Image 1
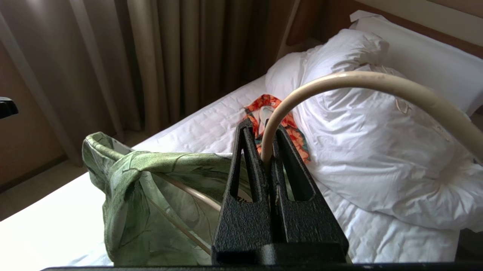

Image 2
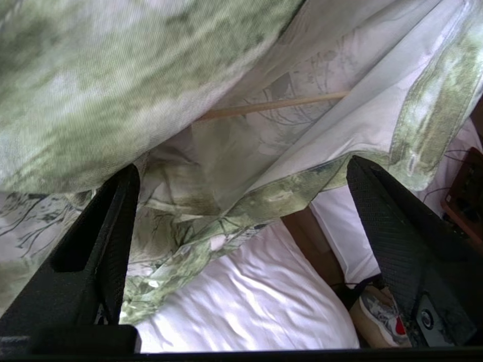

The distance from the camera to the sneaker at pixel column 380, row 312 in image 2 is 1.40 meters.
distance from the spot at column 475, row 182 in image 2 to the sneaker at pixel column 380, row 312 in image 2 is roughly 0.64 meters
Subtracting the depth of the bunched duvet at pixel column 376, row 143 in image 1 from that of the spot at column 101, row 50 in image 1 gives 0.67 meters.
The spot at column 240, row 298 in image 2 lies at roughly 0.67 meters from the camera.
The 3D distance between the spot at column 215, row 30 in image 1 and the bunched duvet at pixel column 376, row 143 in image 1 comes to 1.45 meters.
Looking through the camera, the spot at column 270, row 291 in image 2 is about 0.71 meters away.
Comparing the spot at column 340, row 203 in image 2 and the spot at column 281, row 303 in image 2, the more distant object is the spot at column 340, row 203 in image 2.
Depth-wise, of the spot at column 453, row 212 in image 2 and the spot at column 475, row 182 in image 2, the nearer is the spot at column 453, row 212 in image 2.
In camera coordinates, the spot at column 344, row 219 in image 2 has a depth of 1.29 meters.
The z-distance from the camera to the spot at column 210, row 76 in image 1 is 2.04 meters.
